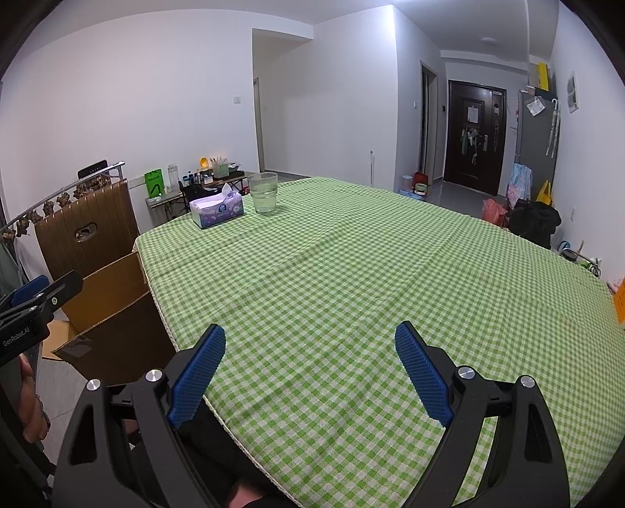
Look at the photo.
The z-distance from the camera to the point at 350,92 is 2.56 m.
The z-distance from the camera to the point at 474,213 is 2.66 m.
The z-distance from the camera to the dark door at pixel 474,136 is 3.25 m.
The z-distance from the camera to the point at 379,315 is 0.31 m.
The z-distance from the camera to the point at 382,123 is 2.50 m.
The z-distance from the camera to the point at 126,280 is 0.50 m.
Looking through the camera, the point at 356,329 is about 0.30 m away.
